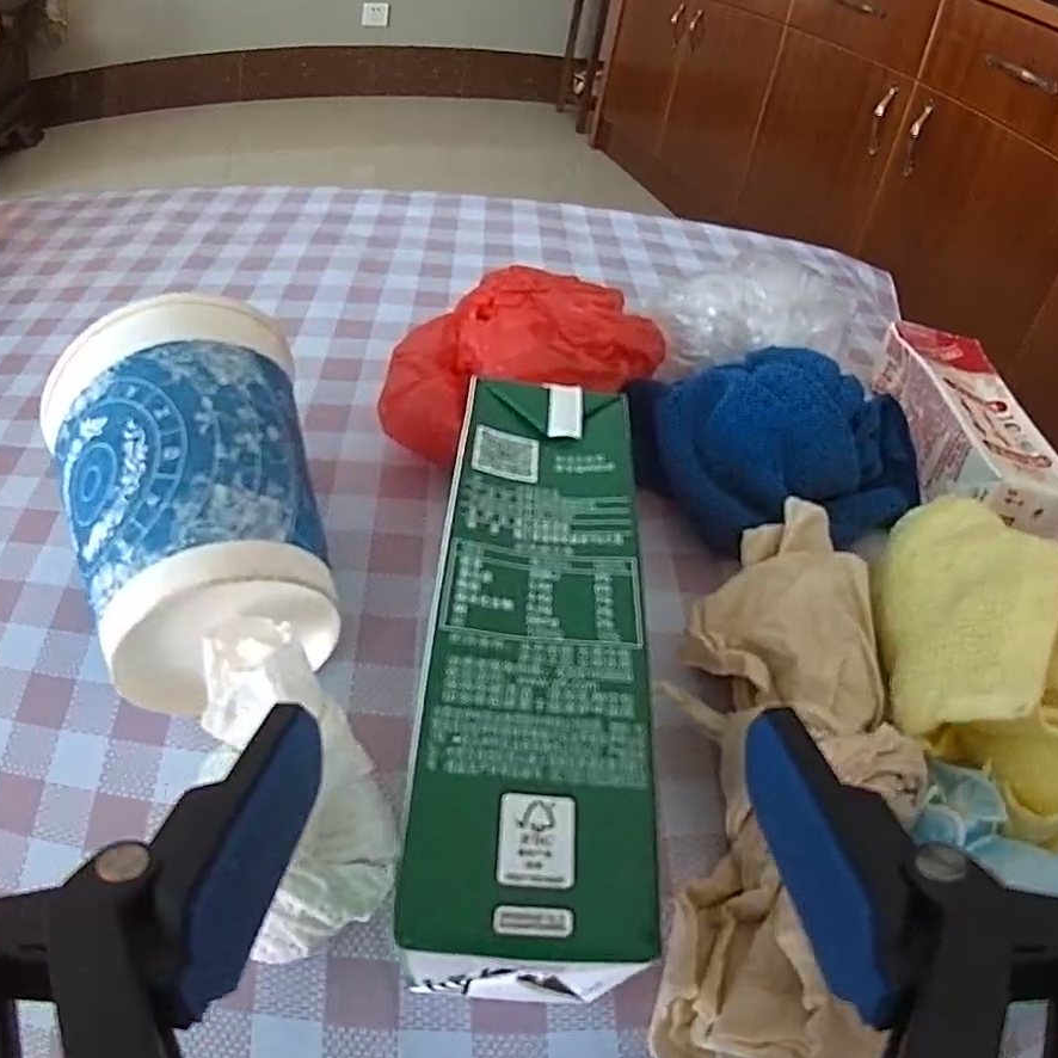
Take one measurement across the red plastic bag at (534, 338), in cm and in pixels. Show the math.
Actual span ≈ 8.6 cm
Opposite edges: (377, 408), (623, 300)
Span in pixels = √((623 - 377)² + (408 - 300)²) = 269 px
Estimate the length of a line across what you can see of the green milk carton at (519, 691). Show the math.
Actual span ≈ 3.8 cm
Opposite edges: (419, 683), (652, 702)
Span in pixels = √((652 - 419)² + (702 - 683)²) = 234 px
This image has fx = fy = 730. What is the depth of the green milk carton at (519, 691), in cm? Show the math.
Distance from the camera = focal length × actual span / span in pixels = 730 × 3.8 / 234 = 11.9 cm
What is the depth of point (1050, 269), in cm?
75.0
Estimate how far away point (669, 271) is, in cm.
35.9
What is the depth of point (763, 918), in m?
0.129
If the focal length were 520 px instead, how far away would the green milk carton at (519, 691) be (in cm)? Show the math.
Distance from the camera = focal length × actual span / span in pixels = 520 × 3.8 / 234 = 8.4 cm
